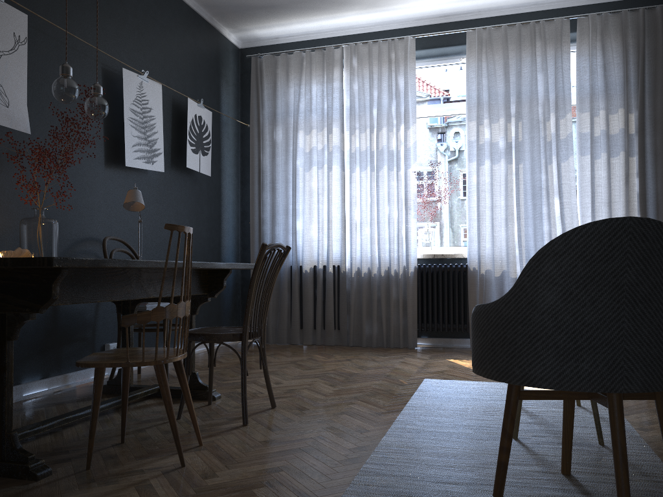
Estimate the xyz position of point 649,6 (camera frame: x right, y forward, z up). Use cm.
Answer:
(263, 476, 209)

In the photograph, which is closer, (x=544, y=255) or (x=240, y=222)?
(x=544, y=255)

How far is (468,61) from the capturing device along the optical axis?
5000 mm

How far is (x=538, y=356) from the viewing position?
61.4 inches

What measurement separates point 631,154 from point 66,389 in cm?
442

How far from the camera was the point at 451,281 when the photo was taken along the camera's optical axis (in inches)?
197

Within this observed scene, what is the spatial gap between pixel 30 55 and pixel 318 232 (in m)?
2.79

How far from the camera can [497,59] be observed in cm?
493

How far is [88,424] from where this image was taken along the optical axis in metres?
2.56

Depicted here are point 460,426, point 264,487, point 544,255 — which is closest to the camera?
point 544,255

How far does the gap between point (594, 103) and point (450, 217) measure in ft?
5.01

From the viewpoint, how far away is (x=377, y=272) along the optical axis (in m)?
5.18

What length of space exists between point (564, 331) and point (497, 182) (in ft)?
11.6

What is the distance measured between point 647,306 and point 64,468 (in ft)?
6.27

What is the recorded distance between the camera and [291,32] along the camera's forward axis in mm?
5555

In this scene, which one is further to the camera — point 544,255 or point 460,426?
point 460,426

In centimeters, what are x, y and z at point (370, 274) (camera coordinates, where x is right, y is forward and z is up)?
(35, 520, -15)

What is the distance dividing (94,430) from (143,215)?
8.08 feet

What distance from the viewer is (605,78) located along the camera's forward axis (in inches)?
184

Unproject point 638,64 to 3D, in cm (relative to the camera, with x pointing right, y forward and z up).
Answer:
(246, 461, 155)

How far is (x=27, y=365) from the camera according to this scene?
316cm

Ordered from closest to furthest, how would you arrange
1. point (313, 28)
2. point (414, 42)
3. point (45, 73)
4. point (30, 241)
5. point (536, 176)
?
point (30, 241)
point (45, 73)
point (536, 176)
point (414, 42)
point (313, 28)

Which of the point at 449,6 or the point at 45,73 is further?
the point at 449,6
